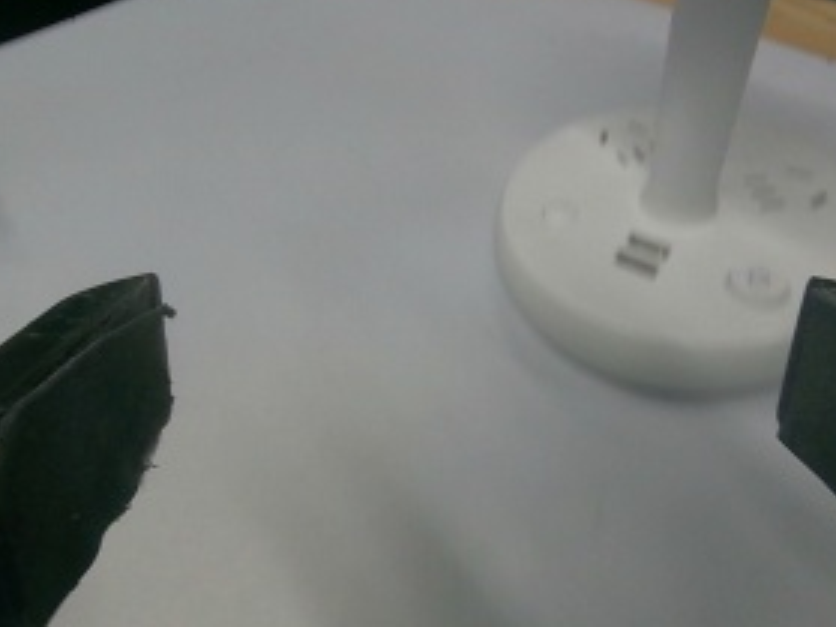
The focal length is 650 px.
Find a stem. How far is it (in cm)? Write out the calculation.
Pixel: (714, 55)
Edge pixels: (667, 52), (749, 66)
Size in the image = √((749 − 667)² + (66 − 52)²) = 83 px
Actual size ≈ 2.1 cm
Distance = focal length × actual size ÷ size in the image = 650 × 2.1 ÷ 83 = 16.4 cm
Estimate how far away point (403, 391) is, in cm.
21.2
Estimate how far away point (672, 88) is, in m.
0.180
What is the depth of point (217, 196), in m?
0.296
